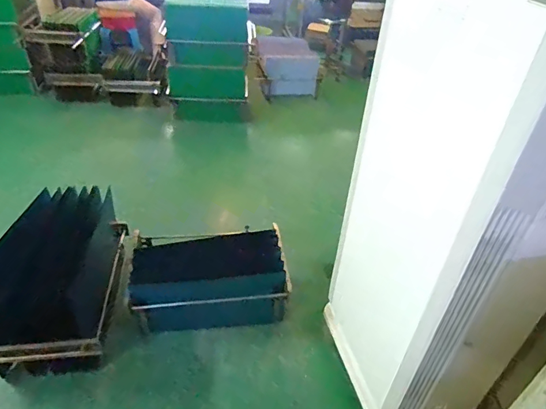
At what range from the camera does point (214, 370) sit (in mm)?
1732

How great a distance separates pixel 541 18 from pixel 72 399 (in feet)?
6.171

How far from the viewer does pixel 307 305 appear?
2314mm

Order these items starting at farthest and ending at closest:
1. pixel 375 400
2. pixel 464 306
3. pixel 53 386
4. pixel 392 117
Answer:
1. pixel 53 386
2. pixel 375 400
3. pixel 392 117
4. pixel 464 306

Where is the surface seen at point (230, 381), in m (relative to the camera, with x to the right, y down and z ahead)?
(-0.173, 0.723, 1.702)

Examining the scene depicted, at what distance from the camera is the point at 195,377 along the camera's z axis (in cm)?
171.8

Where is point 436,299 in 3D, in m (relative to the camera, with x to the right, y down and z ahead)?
(0.407, 0.237, 1.015)

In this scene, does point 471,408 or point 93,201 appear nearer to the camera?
point 471,408

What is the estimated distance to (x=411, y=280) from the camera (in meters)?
1.269

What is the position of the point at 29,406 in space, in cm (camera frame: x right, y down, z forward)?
(-92.1, 76.5, 161.2)

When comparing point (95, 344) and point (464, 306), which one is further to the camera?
point (95, 344)

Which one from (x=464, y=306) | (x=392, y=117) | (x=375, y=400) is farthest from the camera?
(x=375, y=400)

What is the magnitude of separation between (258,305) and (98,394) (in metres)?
0.754

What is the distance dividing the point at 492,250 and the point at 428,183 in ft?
0.894

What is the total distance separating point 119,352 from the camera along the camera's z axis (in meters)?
1.773

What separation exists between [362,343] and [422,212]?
65.3cm

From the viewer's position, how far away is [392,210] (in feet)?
4.216

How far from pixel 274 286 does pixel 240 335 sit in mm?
322

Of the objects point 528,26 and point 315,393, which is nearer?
point 528,26

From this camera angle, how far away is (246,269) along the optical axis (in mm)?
1870

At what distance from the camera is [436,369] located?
1176 mm

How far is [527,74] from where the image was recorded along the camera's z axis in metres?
0.672

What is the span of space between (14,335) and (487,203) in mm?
1681
